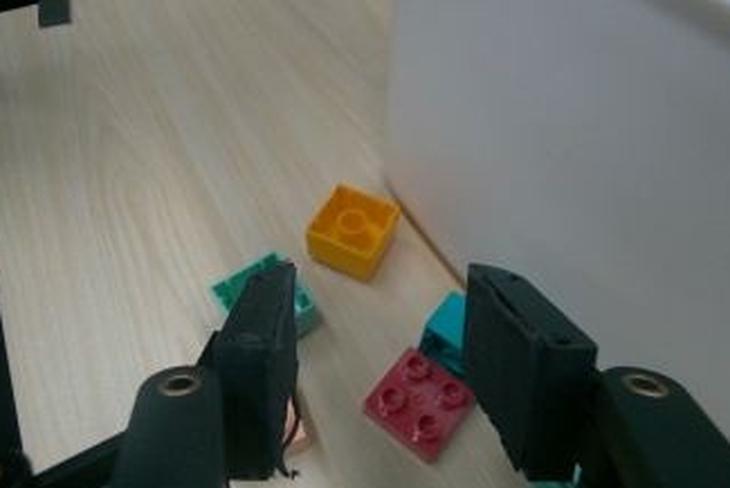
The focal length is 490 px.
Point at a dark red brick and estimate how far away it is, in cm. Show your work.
Location: (418, 403)
Edges: (385, 376), (454, 430)
Size in pixels = √((454 - 385)² + (430 - 376)²) = 88 px
Actual size ≈ 3.2 cm
Distance = focal length × actual size / size in pixels = 490 × 3.2 / 88 = 17.8 cm
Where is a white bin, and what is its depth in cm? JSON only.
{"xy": [625, 203], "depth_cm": 11.7}
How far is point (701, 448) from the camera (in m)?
0.056
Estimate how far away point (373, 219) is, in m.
0.224
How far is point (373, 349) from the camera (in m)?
0.206
